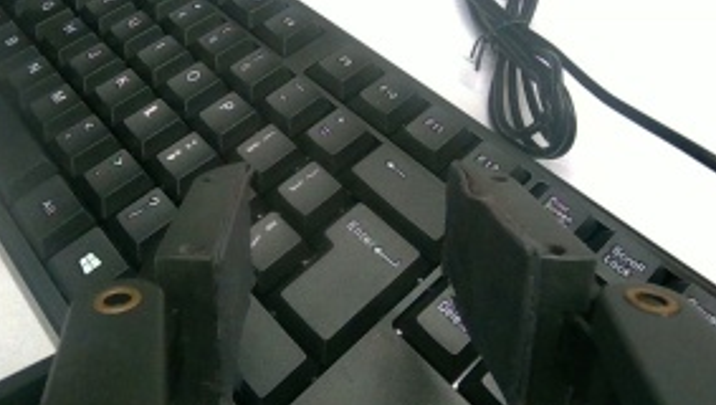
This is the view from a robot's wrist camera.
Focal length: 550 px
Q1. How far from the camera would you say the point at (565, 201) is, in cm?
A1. 15.2cm

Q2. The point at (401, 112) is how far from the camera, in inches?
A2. 6.6in

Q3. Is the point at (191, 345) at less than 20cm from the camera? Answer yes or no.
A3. yes

